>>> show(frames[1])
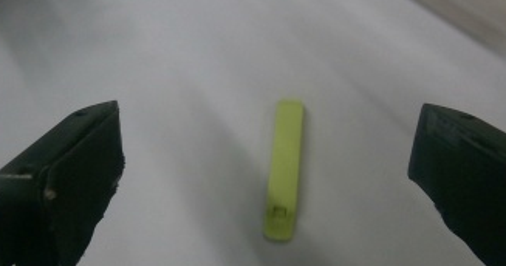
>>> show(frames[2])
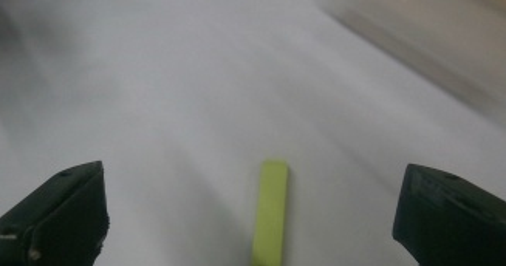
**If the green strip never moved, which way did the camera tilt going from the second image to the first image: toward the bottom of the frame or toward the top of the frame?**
toward the bottom of the frame

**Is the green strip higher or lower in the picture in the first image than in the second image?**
higher

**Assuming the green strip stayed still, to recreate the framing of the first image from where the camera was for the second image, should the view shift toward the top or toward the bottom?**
toward the bottom

